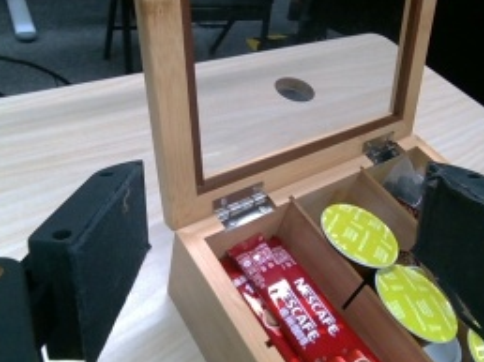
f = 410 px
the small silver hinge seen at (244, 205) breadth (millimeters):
19
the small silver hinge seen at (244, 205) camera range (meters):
0.256
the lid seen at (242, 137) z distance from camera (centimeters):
24.9
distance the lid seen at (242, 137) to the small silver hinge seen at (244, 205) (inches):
1.7
